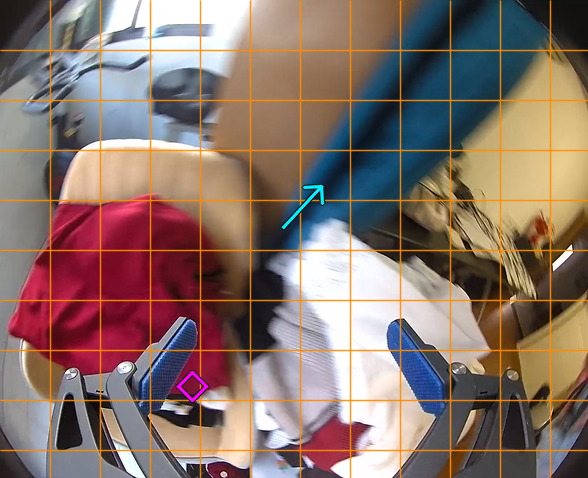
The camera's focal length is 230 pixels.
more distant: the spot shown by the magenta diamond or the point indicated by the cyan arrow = the point indicated by the cyan arrow
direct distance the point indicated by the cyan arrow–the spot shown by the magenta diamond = 0.357 m
